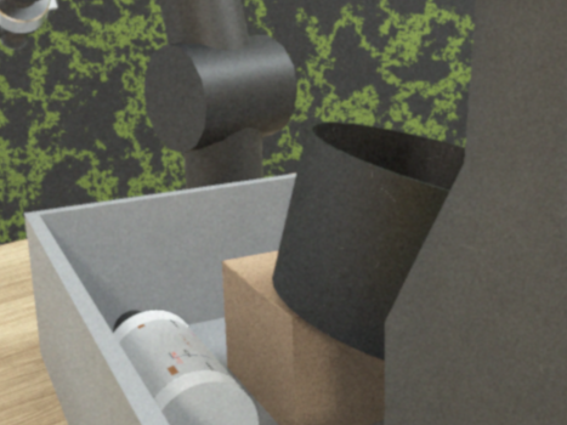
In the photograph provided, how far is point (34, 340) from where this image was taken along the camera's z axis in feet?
2.205

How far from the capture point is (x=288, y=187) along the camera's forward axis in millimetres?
700

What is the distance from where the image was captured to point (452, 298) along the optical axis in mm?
221

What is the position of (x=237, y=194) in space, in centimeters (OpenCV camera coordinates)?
(-3.9, -1.5, 68.0)

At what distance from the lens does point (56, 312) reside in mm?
518

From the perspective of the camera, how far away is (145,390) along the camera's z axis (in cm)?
34.7

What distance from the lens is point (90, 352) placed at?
16.28 inches

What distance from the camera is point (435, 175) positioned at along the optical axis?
56.0 centimetres

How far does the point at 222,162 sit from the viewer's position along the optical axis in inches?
28.74

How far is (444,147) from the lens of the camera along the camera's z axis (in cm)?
55.6

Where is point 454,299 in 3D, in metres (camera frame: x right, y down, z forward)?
(0.045, 0.023, 0.221)

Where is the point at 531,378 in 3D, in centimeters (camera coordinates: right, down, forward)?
(6.1, 4.1, 21.0)
